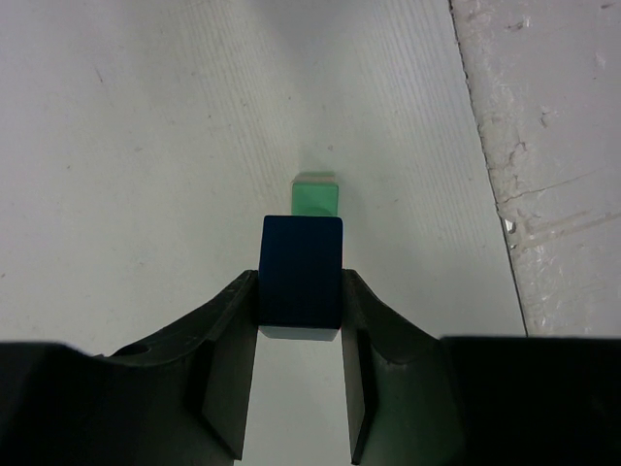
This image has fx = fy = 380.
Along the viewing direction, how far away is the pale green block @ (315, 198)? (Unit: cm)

23.8cm

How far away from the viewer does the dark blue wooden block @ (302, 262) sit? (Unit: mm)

140mm

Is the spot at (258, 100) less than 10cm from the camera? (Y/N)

N

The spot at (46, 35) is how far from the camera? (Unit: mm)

290mm

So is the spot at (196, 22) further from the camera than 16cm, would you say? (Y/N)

Y

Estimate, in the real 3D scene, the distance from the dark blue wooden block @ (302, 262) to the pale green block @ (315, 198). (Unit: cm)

10.4cm

